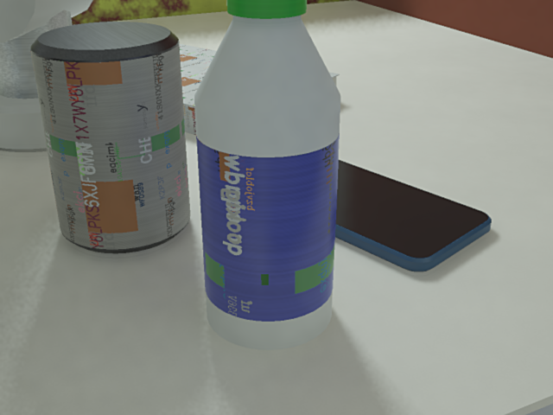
> Estimate the camera's range to the can seen at [114, 133]. Give it in cm. Roughly is fine. Answer in a sentence.
Seen from the camera, the can seen at [114, 133] lies at a depth of 33 cm.
> I'd like the distance from the camera to the spot at [125, 42]. Give it in cm. Roughly is fine. Answer in a sentence.
Measured from the camera, the spot at [125, 42] is 33 cm away.
> Any idea how far the bottle seen at [268, 178] is from the spot at [341, 284] in cm? Roughly is fine. Answer in a sentence.
Measured point to point, the bottle seen at [268, 178] and the spot at [341, 284] are 10 cm apart.
> Estimate the distance between the camera and the spot at [460, 215]. Give it in cm. Roughly is fine. Answer in a sentence.
The range from the camera to the spot at [460, 215] is 38 cm.
> Which one is farther, camera-wise: the spot at [156, 391] or the spot at [531, 75]? Answer in a sentence.
Of the two, the spot at [156, 391] and the spot at [531, 75], the farther is the spot at [531, 75].
